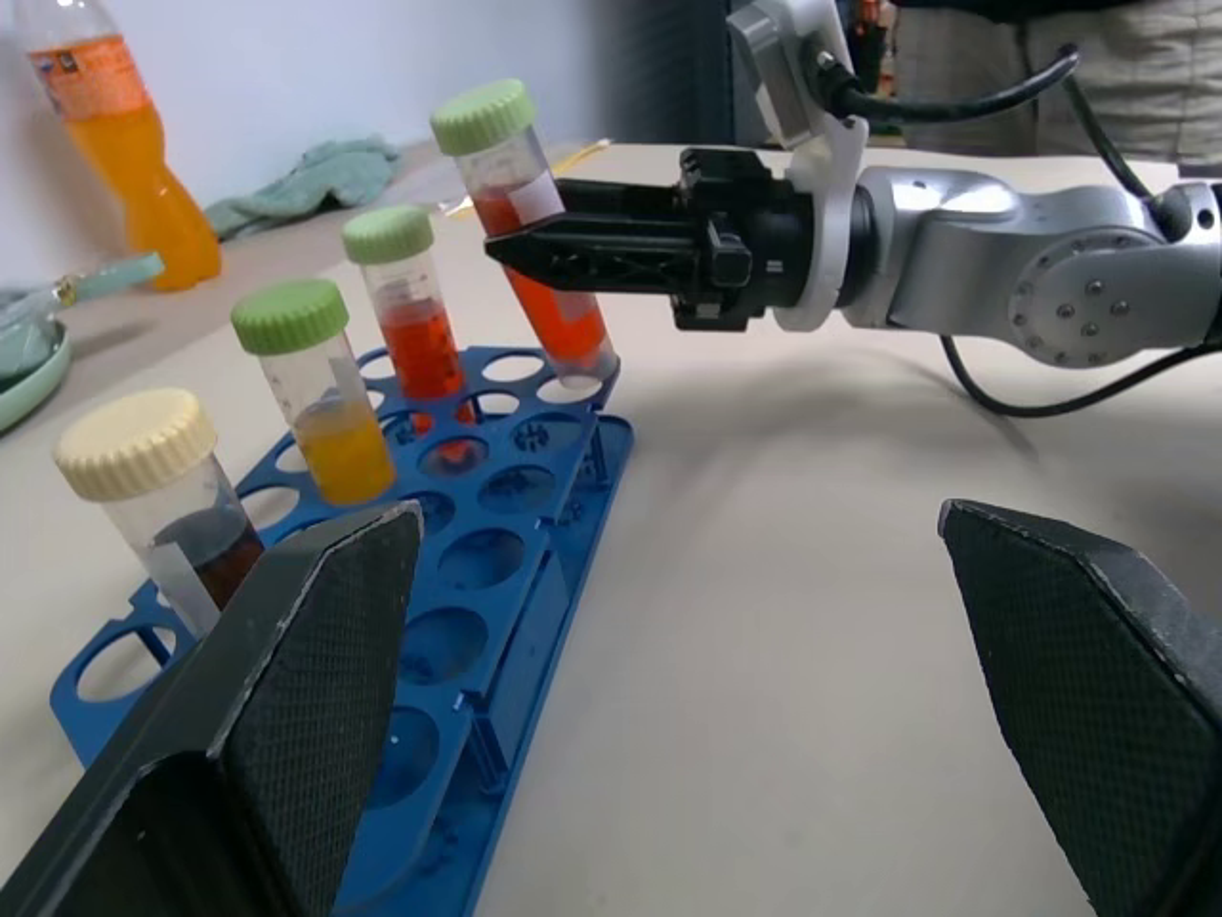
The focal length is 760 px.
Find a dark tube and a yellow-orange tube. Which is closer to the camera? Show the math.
Dark tube: pixel (174, 518), depth: about 18.8 cm
Yellow-orange tube: pixel (327, 392), depth: about 24.4 cm
Depths: 18.8 < 24.4
Closer to the camera: dark tube
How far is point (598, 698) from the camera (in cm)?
24.0
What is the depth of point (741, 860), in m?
0.194
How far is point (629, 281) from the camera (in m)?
0.265
